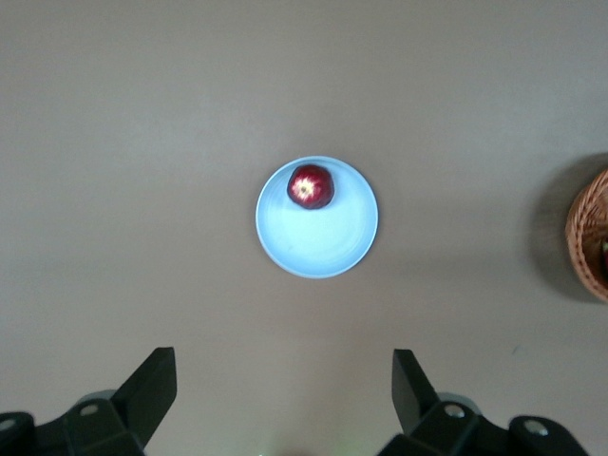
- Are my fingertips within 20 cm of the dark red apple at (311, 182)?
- No.
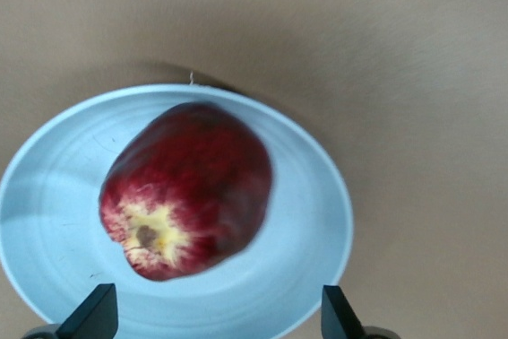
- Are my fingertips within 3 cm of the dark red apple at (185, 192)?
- No.
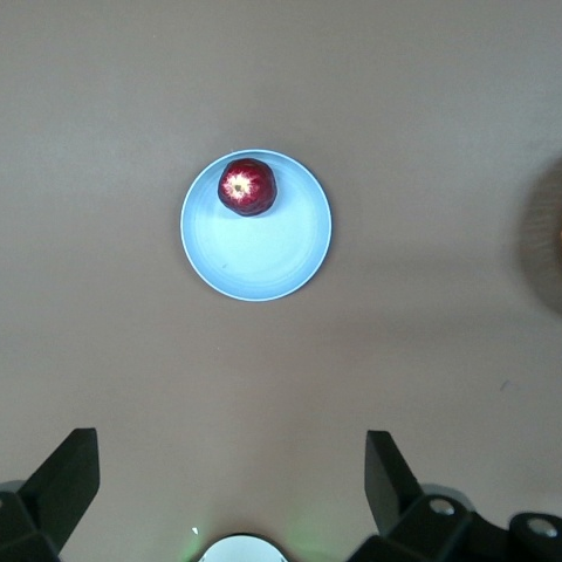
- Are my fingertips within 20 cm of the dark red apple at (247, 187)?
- No.
